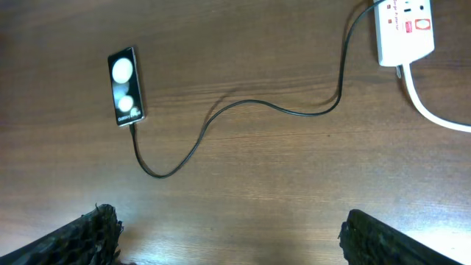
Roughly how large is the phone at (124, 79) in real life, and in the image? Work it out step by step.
Actual span ≈ 16.4 cm
Edge pixels: (120, 51), (131, 123)
Span in the image = sqrt((131 - 120)^2 + (123 - 51)^2) = 73 px
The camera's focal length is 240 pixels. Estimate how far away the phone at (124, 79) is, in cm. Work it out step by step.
Distance = focal length * actual span / span in the image = 240 * 16.4 / 73 = 53.9 cm
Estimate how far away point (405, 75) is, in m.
0.344
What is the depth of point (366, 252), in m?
0.081
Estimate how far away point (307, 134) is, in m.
0.394
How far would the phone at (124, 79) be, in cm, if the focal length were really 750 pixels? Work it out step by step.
Distance = focal length * actual span / span in the image = 750 * 16.4 / 73 = 168.5 cm
